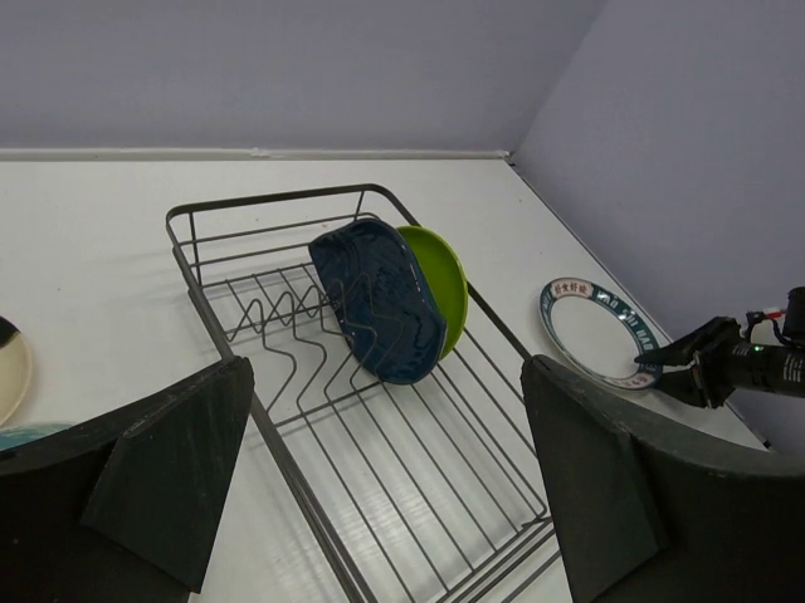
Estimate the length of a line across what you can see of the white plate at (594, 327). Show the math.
Real span ≈ 19.6 cm
Opposite edges: (549, 282), (651, 385)
Apparent span = √((651 − 549)² + (385 − 282)²) = 145 px
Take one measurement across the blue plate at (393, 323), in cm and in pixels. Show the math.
Real span ≈ 16.4 cm
Opposite edges: (346, 226), (419, 380)
Apparent span = √((419 − 346)² + (380 − 226)²) = 170 px
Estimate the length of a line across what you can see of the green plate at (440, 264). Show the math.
Real span ≈ 11.6 cm
Opposite edges: (423, 227), (459, 337)
Apparent span = √((459 − 423)² + (337 − 227)²) = 116 px
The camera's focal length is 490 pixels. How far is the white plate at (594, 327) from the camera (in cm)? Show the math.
Depth = focal length × real span / apparent span = 490 × 19.6 / 145 = 66.2 cm
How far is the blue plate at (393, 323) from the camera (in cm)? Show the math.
Depth = focal length × real span / apparent span = 490 × 16.4 / 170 = 47.3 cm
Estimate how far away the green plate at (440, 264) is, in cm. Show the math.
Depth = focal length × real span / apparent span = 490 × 11.6 / 116 = 49.0 cm
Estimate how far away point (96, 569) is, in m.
0.08
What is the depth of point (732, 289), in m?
0.74
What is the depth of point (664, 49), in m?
0.76
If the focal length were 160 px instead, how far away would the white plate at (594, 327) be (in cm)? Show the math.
Depth = focal length × real span / apparent span = 160 × 19.6 / 145 = 21.6 cm
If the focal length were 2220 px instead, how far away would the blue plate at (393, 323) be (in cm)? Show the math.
Depth = focal length × real span / apparent span = 2220 × 16.4 / 170 = 214.2 cm
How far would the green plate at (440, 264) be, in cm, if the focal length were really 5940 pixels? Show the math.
Depth = focal length × real span / apparent span = 5940 × 11.6 / 116 = 594.0 cm
